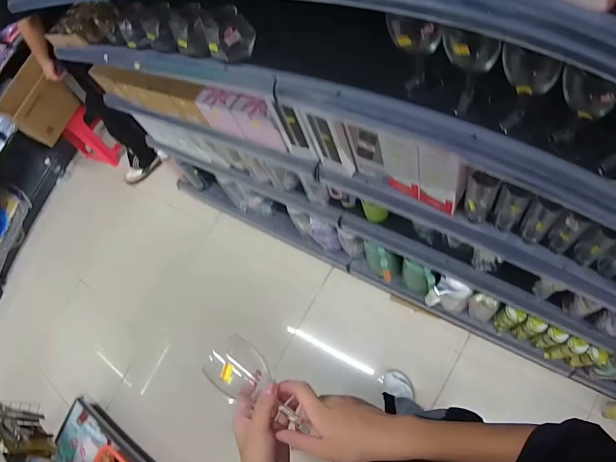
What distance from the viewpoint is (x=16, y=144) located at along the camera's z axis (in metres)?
1.942

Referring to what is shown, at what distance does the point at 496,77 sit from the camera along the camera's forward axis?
1.584ft

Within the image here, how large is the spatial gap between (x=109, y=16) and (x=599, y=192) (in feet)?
3.547

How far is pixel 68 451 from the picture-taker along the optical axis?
129.6cm

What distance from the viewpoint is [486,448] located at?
13.48 inches

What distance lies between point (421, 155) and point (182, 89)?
1.997 feet

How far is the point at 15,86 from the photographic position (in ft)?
5.072

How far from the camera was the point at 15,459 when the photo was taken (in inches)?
35.09

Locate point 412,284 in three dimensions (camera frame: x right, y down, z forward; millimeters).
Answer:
(343, 175, 1268)

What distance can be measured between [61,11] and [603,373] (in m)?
2.067

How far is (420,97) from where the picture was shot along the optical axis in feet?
1.817

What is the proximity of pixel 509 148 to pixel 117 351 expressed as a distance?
2024mm

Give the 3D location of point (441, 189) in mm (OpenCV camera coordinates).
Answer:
(243, -75, 692)

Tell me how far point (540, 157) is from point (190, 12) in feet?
2.129

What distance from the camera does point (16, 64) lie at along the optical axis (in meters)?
1.641

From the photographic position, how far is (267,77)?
2.044 feet

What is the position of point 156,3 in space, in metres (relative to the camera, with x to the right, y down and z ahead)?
(-0.306, -0.469, 0.676)
